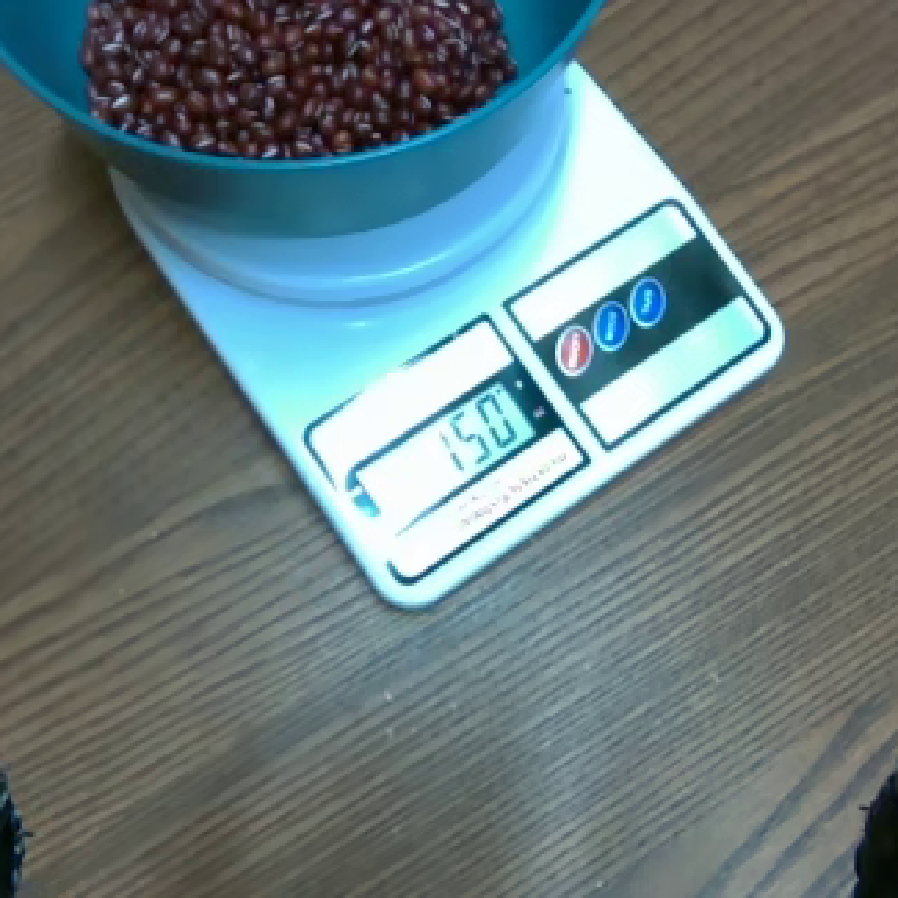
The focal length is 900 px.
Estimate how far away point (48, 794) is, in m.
0.257
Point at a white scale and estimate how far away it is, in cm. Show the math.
Position in the image: (473, 352)
Endpoints: (255, 401), (642, 139)
Size in the image = sqrt((642 - 255)^2 + (401 - 139)^2) = 467 px
Actual size ≈ 15.0 cm
Depth = focal length * actual size / size in the image = 900 * 15.0 / 467 = 28.9 cm
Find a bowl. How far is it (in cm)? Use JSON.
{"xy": [332, 194], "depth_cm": 21.6}
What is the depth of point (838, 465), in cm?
28.7
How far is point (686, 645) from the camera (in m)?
0.272
